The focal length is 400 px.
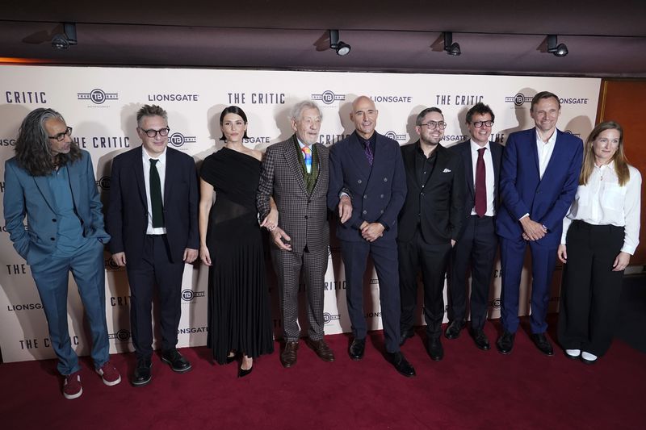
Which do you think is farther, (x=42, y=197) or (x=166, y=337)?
(x=166, y=337)

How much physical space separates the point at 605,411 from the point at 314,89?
117 inches

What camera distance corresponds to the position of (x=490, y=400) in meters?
2.62

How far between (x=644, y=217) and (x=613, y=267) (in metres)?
2.84

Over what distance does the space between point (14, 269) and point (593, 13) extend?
6036 millimetres

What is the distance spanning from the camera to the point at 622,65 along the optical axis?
260 inches

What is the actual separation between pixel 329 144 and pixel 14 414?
284 cm

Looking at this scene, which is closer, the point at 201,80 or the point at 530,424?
the point at 530,424

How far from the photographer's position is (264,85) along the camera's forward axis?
10.1ft

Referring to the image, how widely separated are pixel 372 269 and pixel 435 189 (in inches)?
39.3

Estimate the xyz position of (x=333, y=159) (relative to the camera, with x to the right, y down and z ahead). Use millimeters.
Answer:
(73, -403, 2879)

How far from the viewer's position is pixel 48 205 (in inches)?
98.1

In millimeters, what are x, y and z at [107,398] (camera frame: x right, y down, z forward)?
(-1433, 1226, 2648)

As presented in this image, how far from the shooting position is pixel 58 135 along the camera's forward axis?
2.42m

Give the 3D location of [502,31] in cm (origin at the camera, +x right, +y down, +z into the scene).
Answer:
(235, -240, 520)

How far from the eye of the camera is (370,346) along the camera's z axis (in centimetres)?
328

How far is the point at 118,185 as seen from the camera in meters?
2.68

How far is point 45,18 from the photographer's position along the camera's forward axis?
426cm

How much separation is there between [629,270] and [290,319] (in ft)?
15.1

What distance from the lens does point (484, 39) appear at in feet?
17.8

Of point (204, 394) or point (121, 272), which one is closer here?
point (204, 394)
